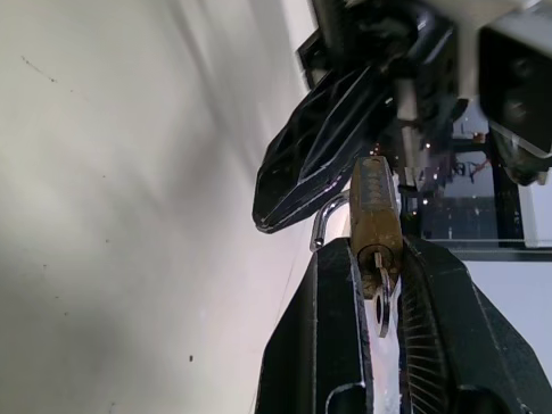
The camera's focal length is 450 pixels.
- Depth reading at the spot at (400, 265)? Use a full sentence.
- By my estimate, the spot at (400, 265) is 9.0 centimetres from the camera.
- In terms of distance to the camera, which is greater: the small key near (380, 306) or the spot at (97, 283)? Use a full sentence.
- Seen from the camera, of the small key near (380, 306) and the spot at (97, 283) the further one is the spot at (97, 283).
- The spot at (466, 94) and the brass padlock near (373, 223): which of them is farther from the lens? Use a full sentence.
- Looking at the spot at (466, 94) and the brass padlock near (373, 223), the one further back is the spot at (466, 94).
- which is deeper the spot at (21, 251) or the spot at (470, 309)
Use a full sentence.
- Between the spot at (470, 309) and the spot at (21, 251), the one that lies farther from the camera is the spot at (21, 251).
